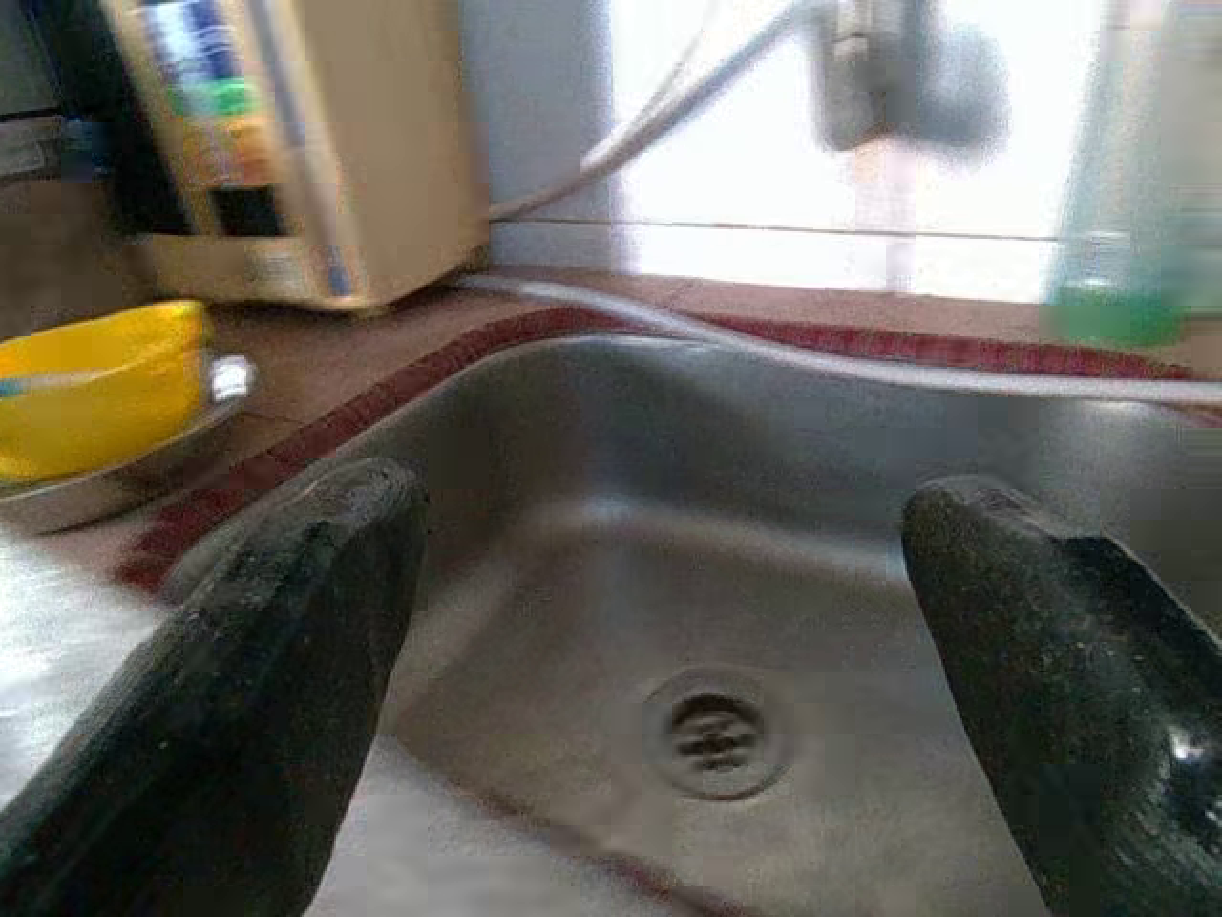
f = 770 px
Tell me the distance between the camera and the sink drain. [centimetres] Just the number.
42.5
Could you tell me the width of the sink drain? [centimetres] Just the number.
7.7
